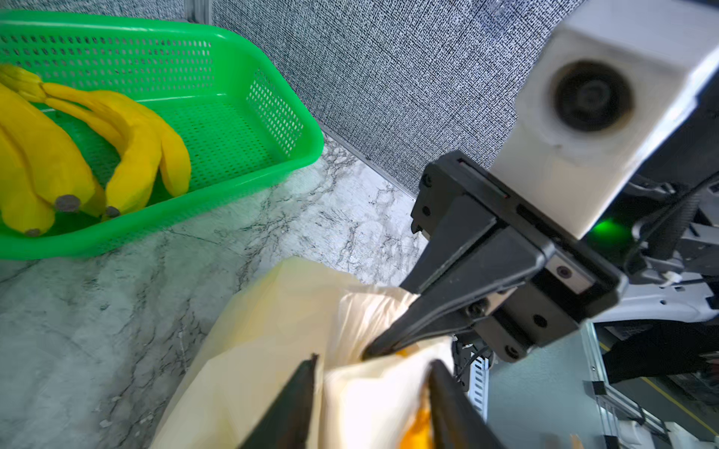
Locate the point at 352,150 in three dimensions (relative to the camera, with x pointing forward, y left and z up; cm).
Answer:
(60.2, 3.5, 17.7)

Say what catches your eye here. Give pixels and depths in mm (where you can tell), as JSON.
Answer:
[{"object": "green basket", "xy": [253, 96], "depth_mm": 451}, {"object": "bag", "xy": [272, 330]}]

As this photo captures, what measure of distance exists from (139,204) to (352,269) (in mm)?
290

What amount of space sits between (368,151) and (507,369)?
0.550m

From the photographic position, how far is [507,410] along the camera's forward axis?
1.535 feet

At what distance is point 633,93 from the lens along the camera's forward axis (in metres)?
0.058

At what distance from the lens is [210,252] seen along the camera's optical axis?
13.26 inches

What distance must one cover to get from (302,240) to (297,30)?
40.4cm

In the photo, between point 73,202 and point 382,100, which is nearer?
point 73,202

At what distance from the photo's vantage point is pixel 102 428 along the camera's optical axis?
230mm

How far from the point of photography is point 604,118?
0.065m

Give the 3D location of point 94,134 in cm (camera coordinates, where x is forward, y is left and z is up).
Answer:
(32.5, 35.3, 11.5)

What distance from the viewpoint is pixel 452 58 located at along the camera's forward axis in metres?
0.460

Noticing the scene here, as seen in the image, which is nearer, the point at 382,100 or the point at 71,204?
the point at 71,204

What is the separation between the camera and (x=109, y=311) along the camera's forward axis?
0.264 m

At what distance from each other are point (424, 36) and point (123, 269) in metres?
0.554

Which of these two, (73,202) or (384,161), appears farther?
(384,161)

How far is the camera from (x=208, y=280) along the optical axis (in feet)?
1.055
